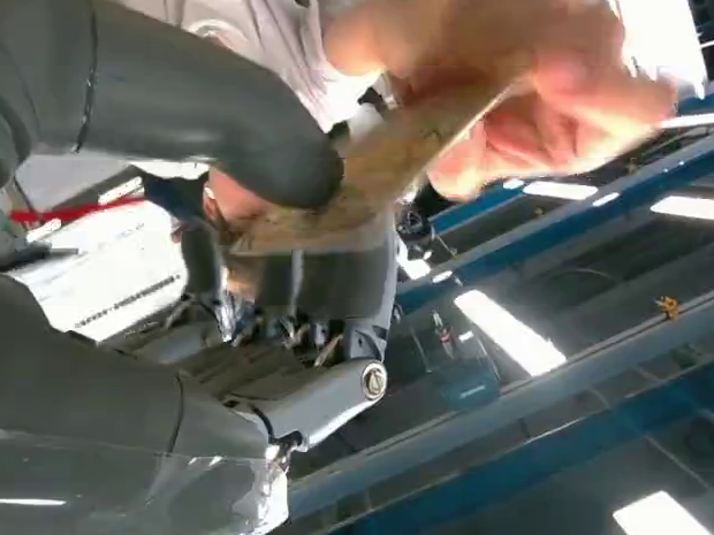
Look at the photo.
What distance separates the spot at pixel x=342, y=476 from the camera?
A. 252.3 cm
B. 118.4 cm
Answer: A
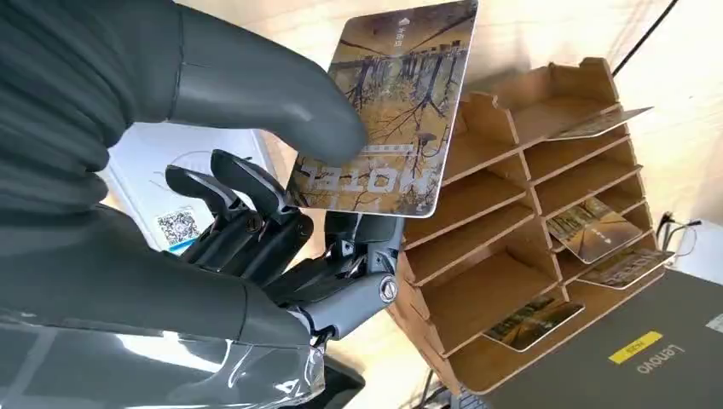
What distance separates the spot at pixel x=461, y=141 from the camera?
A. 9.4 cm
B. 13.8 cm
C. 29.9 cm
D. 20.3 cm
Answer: C
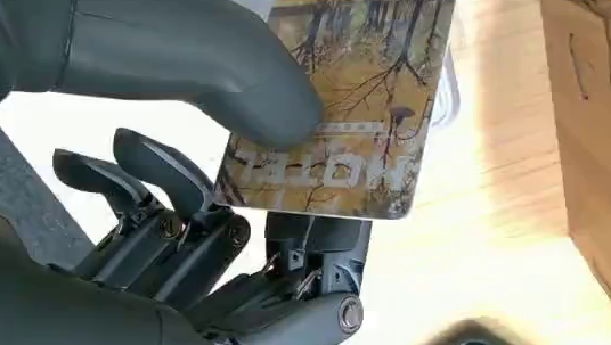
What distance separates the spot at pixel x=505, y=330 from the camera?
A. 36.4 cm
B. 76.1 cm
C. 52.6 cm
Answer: A
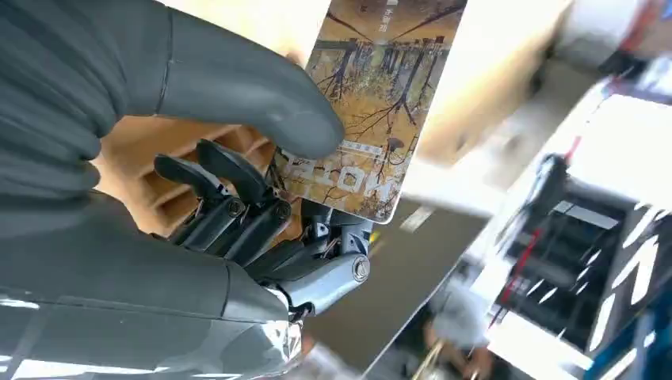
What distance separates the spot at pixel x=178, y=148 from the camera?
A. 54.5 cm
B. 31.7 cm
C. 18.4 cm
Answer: B
